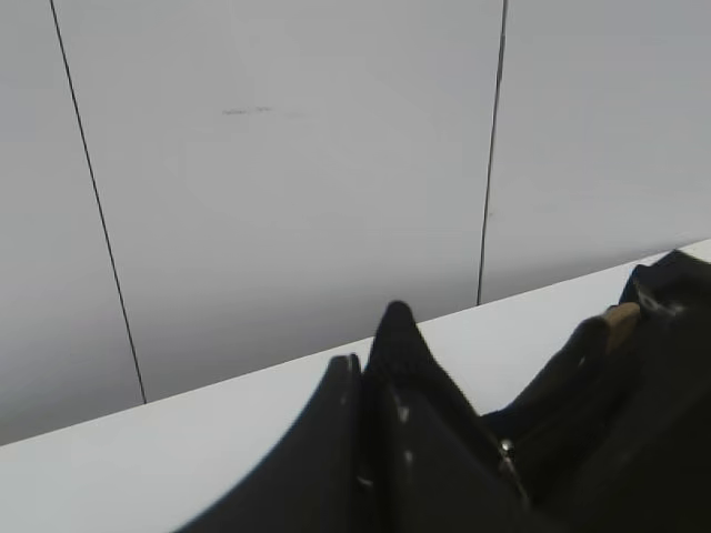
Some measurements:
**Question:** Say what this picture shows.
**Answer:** It shows a dark, gripper-like shape in front of a bare white surface and a light grey panelled wall.

**Question:** From the camera, how far is the plain pale grey panelled wall at (290, 167), in centimetres? A rough figure will do. Reply in plain English.
**Answer:** The depth is 48 centimetres.

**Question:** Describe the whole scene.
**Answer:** A plain white surface meets a pale grey panelled wall along a slanting edge. Dark, blurry shapes that look like parts of a gripper fill the lower right, with a small tan or brown patch among them. No other objects are plainly visible on the white surface.

**Question:** Of the surface at (324, 39) and the surface at (503, 116), which is a longer way from the camera? Reply in plain English.
**Answer:** The surface at (503, 116), it's more distant.

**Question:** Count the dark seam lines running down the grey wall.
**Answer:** There are two dark seam lines on the wall.

